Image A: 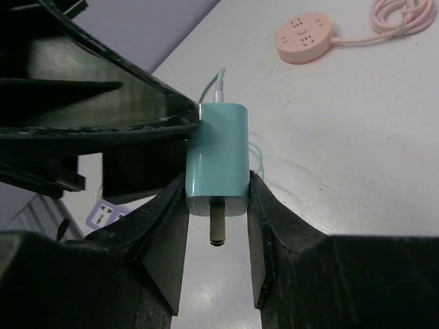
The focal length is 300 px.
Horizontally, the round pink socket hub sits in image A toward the right.
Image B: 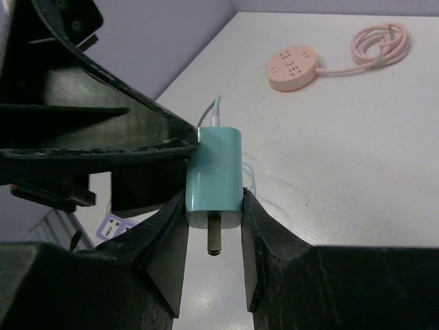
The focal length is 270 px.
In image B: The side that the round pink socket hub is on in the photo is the right.
